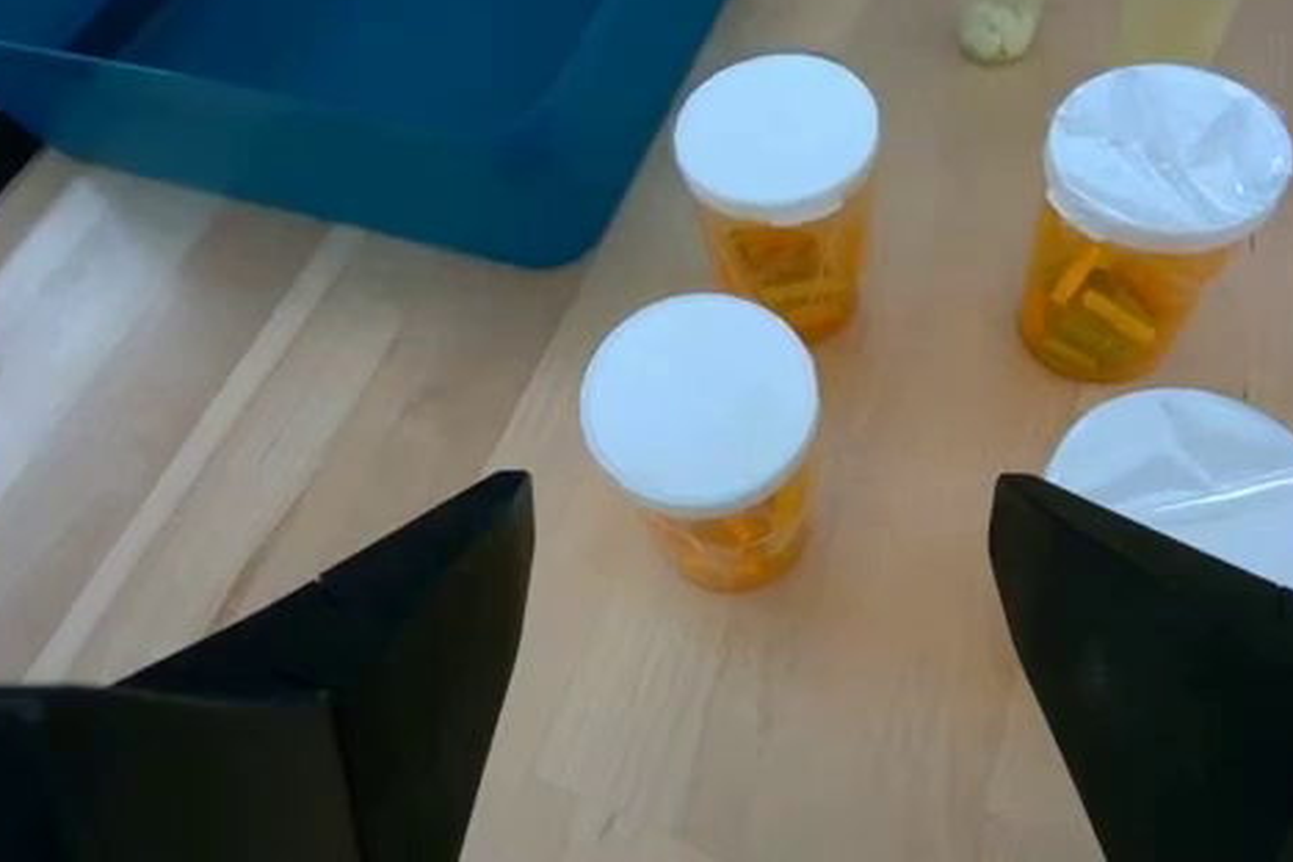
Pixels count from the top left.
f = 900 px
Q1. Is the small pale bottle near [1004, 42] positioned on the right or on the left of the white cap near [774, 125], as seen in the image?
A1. Right

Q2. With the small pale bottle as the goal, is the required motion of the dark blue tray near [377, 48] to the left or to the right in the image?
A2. Right

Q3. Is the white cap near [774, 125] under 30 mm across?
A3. No

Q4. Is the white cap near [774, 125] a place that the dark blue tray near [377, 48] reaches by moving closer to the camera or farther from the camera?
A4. Closer

